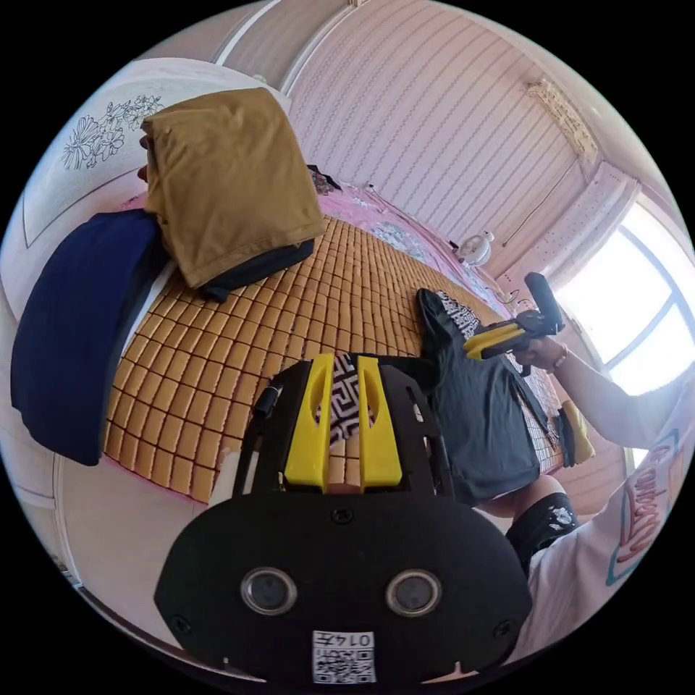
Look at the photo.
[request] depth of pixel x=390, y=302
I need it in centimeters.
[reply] 44.7 centimeters.
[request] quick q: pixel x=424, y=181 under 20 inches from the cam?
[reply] No.
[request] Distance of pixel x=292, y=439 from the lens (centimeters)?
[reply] 7.2 centimeters.
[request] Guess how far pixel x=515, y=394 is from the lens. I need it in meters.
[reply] 0.487 meters.
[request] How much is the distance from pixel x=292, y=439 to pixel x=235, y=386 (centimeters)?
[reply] 17.7 centimeters.
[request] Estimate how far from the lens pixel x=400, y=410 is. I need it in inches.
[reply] 3.3 inches.
